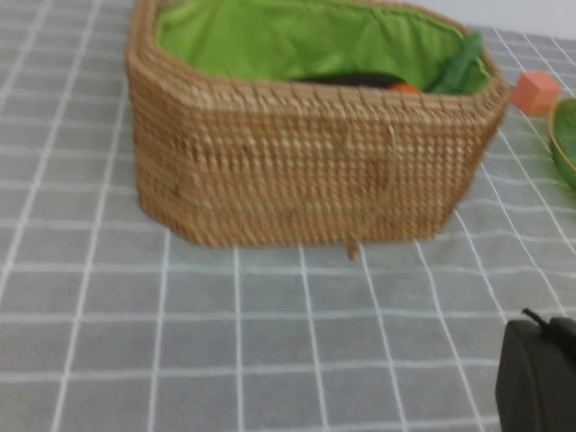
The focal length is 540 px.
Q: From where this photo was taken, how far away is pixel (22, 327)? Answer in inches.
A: It's 13 in away.
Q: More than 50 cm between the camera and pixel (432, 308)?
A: no
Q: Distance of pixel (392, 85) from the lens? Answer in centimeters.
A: Maybe 47 cm.
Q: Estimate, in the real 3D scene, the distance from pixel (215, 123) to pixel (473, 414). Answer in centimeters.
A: They're about 24 cm apart.
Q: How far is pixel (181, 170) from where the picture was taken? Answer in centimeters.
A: Around 36 cm.
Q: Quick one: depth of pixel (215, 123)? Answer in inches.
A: I'd say 13 in.
